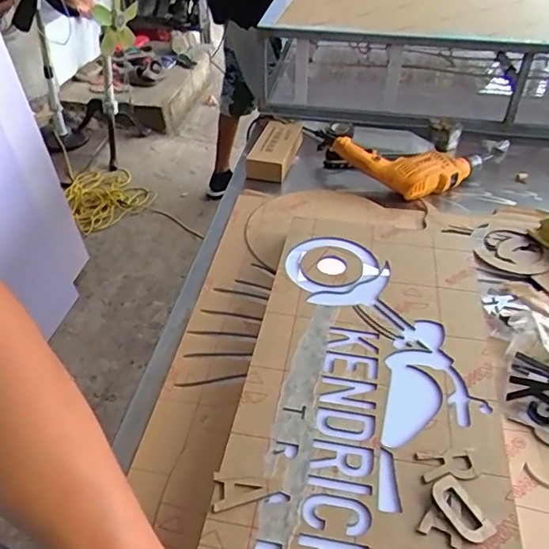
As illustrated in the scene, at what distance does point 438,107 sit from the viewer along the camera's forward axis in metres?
1.765

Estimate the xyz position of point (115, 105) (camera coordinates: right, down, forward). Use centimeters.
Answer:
(-79.0, -84.2, 264.2)

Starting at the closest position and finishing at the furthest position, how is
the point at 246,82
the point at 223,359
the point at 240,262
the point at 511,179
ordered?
1. the point at 223,359
2. the point at 240,262
3. the point at 511,179
4. the point at 246,82

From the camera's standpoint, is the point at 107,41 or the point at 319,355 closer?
the point at 319,355

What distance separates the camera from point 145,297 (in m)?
1.930

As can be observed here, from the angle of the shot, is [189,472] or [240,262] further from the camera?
[240,262]

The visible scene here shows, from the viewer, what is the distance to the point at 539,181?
1.177m

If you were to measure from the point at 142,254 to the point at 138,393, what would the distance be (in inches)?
58.31

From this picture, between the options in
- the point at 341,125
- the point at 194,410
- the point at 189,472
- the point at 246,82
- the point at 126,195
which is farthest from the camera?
the point at 126,195

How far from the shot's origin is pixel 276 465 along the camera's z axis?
0.567 meters

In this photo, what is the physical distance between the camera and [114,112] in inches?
106.61

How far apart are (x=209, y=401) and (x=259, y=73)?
5.442 feet

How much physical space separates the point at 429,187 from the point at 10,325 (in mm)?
950

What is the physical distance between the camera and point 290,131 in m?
1.220

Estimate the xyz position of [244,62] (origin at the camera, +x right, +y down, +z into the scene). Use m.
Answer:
(-0.116, -0.827, 2.064)

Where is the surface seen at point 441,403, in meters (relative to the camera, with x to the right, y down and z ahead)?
(0.202, 0.157, 0.642)

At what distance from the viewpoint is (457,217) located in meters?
1.019

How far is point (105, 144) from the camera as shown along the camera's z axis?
2736 millimetres

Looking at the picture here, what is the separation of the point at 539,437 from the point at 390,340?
21.1 cm

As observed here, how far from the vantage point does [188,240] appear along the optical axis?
2.153 metres

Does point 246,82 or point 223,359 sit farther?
point 246,82

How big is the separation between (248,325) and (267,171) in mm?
431

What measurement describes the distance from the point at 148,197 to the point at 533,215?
1767 millimetres
